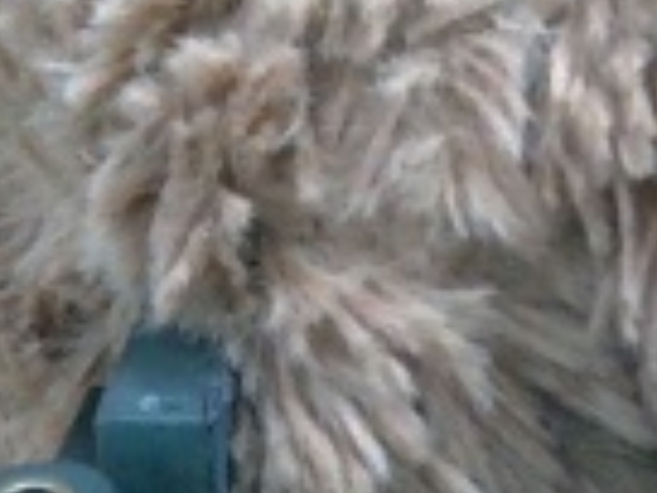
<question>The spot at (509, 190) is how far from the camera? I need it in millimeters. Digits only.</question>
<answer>70</answer>
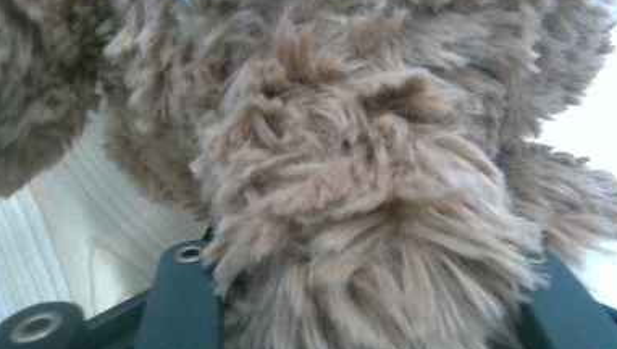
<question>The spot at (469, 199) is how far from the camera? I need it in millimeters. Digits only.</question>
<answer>65</answer>
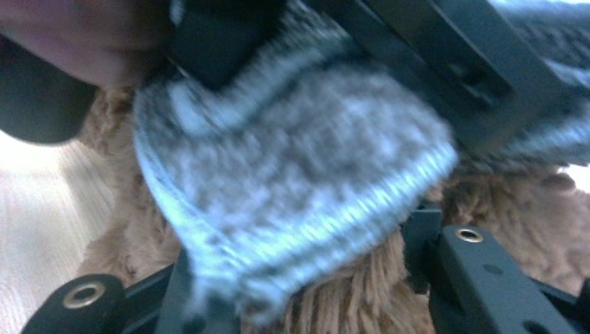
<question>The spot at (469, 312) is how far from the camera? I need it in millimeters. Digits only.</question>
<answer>63</answer>
